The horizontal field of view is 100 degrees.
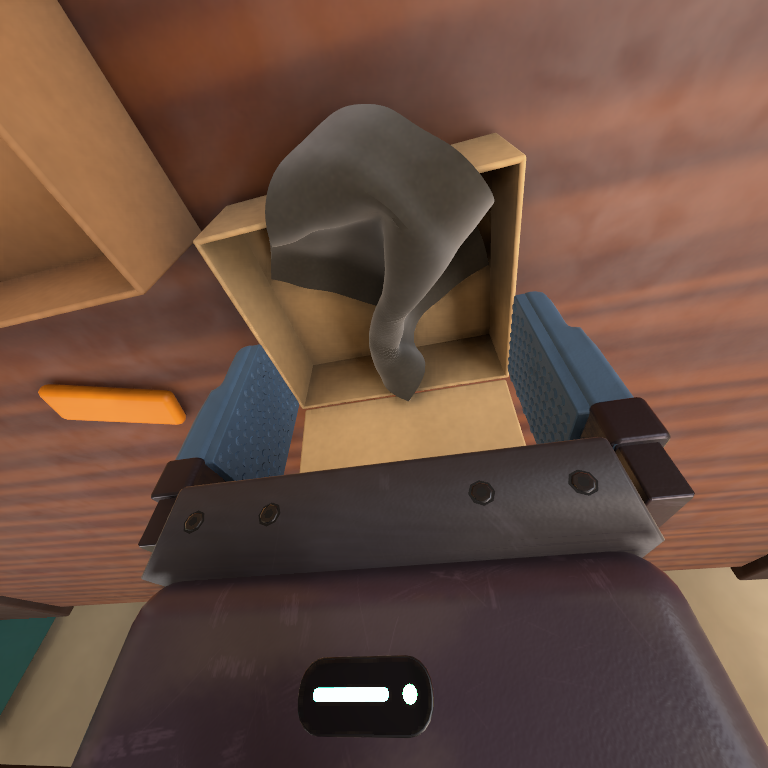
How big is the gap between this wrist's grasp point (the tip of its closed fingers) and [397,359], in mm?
64

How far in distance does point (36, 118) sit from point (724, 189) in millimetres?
297

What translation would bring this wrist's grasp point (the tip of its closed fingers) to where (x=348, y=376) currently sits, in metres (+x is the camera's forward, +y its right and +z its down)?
(0.102, -0.028, 0.005)

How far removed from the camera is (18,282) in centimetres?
18.7

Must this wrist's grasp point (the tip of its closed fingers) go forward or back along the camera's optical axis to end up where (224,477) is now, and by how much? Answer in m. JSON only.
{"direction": "back", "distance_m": 0.035}

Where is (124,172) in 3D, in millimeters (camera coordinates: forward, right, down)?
(135, -109, -89)

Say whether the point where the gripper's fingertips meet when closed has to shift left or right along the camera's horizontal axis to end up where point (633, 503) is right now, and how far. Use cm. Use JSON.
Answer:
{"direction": "right", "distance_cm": 3.9}

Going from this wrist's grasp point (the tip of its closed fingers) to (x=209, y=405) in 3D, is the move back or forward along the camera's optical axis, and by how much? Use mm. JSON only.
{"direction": "back", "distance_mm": 26}

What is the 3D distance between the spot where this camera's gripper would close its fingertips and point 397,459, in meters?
0.081

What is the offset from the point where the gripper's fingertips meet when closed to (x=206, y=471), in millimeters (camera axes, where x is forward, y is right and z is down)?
(-41, -52, 35)

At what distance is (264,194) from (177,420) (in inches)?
8.50

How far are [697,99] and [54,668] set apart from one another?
288.5cm

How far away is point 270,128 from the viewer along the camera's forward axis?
14.6 cm

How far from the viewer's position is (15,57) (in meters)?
0.102

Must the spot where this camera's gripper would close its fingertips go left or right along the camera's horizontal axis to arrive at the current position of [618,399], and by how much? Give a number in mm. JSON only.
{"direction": "right", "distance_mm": 52}

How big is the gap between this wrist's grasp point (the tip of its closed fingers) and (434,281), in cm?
4.8

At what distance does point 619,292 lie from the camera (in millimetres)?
209

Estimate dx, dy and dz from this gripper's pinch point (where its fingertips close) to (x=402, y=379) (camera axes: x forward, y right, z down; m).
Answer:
(0.069, 0.009, 0.008)

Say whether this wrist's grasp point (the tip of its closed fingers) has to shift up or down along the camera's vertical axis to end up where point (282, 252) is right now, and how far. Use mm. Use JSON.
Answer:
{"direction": "up", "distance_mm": 62}

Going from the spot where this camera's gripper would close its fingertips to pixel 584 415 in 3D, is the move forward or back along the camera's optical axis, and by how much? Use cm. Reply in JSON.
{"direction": "back", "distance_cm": 5.6}
